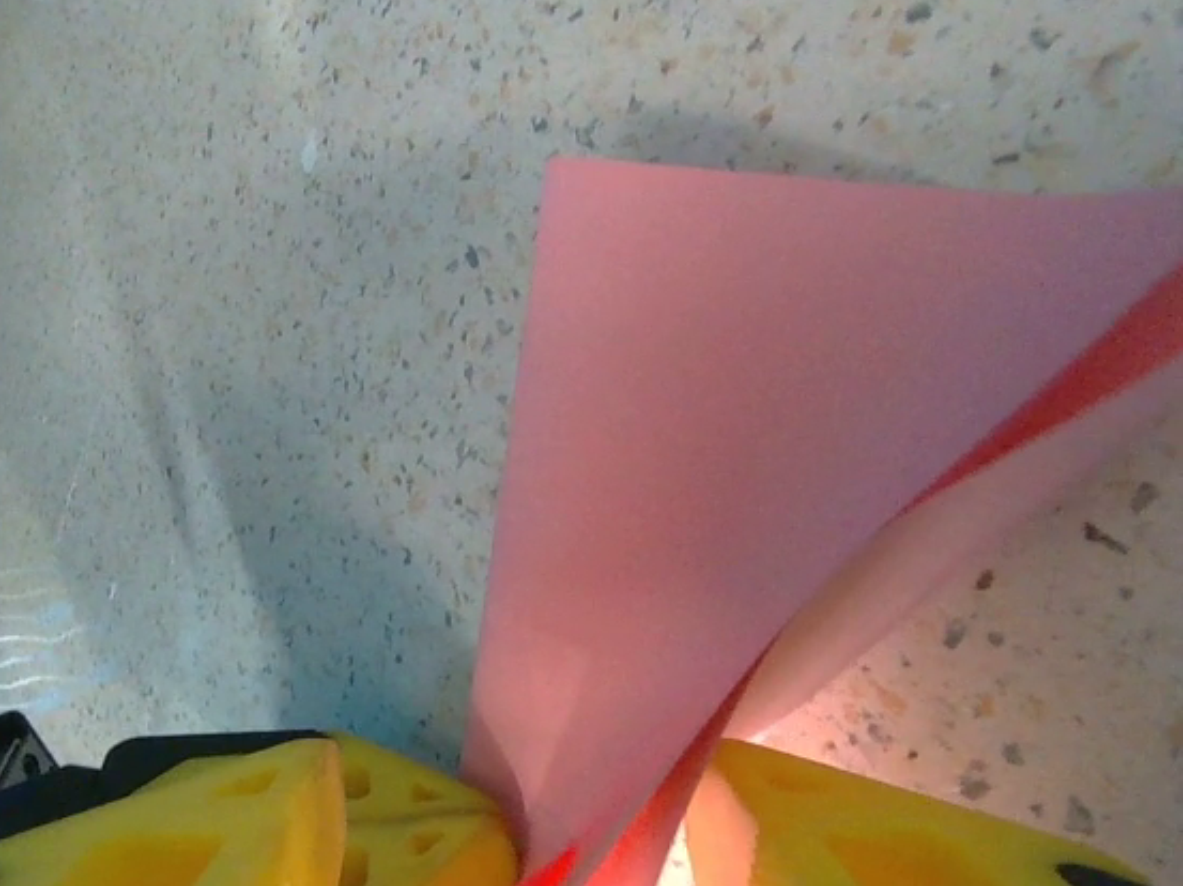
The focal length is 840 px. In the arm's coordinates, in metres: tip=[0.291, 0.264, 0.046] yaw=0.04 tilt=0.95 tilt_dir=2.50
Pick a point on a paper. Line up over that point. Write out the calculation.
Paper: pixel (756, 420)
Spot straight below the gripper: (705, 729)
Gap right in the image ≈ 0.011 m
Gap up in the image ≈ 0.043 m
Image right, in the arm's axes = (cos(yaw), sin(yaw)) = (cos(0.04), sin(0.04)) = (0.999, 0.040)
Image up, in the arm's axes = (-sin(yaw), cos(yaw)) = (-0.040, 0.999)
Move = gap right * image right + gap up * image up = 0.011 * (0.999, 0.040) + 0.043 * (-0.040, 0.999) = (0.009, 0.043) m
Target = tip + move = (0.291, 0.264) + (0.009, 0.043) = (0.300, 0.307) m
Distance to move = sqrt(0.009^2 + 0.043^2) = 0.044 m
Lined up before moving (within 0.02 m)? 0.044 >= 0.02, so no
